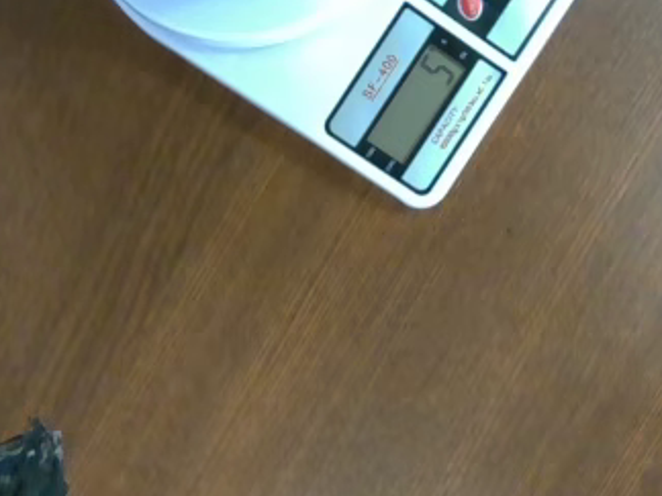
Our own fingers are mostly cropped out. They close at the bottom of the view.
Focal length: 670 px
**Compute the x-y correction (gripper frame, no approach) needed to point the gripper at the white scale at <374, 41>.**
0.4 cm left, 2.4 cm up

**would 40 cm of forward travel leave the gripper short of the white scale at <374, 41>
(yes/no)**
no

